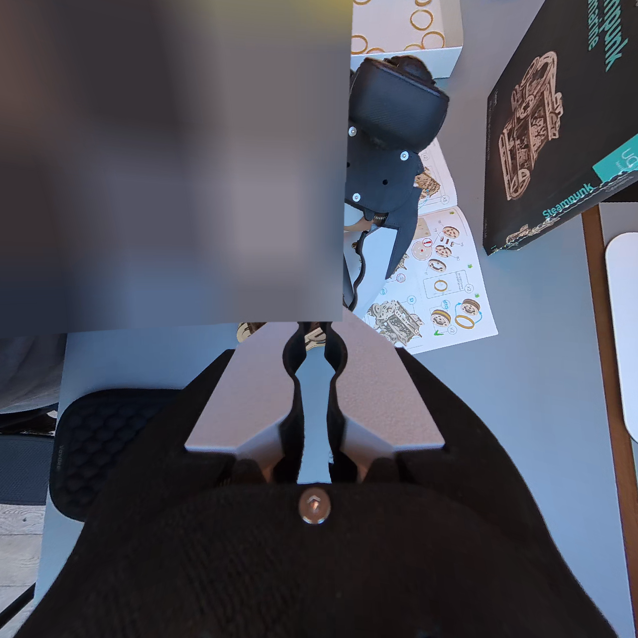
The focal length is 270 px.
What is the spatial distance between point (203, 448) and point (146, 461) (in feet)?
0.040

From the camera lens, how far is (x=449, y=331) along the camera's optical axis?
291 mm

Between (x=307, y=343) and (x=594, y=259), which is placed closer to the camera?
(x=307, y=343)

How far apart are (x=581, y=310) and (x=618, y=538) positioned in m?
0.225

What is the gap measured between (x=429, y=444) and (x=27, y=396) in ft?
1.528

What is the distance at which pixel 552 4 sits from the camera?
0.732 ft

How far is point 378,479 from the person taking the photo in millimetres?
57

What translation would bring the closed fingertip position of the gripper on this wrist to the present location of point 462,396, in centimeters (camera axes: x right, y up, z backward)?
(15.3, -9.5, -12.9)

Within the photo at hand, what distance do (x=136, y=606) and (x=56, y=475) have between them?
0.344 meters

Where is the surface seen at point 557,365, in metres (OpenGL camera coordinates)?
(0.252, -0.049, -0.283)

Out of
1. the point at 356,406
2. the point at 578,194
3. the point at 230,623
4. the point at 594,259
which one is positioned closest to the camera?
the point at 230,623

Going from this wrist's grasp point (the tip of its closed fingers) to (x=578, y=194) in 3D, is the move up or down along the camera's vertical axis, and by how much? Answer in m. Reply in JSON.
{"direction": "up", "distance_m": 0.074}

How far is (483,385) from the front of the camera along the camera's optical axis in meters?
0.283

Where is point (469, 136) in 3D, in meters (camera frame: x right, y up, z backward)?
(0.179, 0.217, -0.319)

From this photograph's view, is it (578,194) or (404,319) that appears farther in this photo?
(404,319)

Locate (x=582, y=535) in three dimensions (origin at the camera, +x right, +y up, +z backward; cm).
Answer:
(25.8, -21.1, -26.2)

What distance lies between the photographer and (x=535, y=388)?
28.1 centimetres

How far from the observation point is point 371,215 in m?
0.211

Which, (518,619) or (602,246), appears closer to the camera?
(518,619)

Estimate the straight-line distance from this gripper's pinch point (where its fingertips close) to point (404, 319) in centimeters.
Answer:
17.0

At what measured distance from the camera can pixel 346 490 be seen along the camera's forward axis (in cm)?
5.2

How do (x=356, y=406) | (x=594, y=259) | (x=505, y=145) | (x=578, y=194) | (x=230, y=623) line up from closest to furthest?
(x=230, y=623)
(x=356, y=406)
(x=578, y=194)
(x=505, y=145)
(x=594, y=259)

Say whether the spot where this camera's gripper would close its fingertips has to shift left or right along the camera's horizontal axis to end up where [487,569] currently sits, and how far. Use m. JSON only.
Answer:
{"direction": "right", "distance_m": 0.028}

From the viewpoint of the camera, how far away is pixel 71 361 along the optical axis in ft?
0.978

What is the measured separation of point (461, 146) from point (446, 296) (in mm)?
184

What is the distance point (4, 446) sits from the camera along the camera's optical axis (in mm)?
405

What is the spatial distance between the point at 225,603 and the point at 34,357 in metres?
0.367
